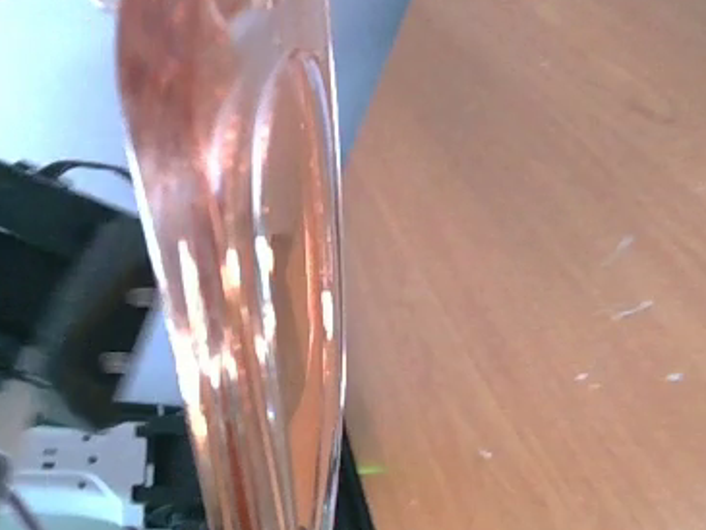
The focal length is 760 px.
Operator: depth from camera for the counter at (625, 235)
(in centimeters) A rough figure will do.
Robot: Its depth is about 35 cm.
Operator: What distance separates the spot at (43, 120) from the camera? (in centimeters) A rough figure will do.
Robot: The camera is 67 cm from the spot at (43, 120).
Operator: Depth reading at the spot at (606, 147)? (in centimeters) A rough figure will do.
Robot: Approximately 37 cm.
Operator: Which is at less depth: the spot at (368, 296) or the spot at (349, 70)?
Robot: The nearer one is the spot at (368, 296).
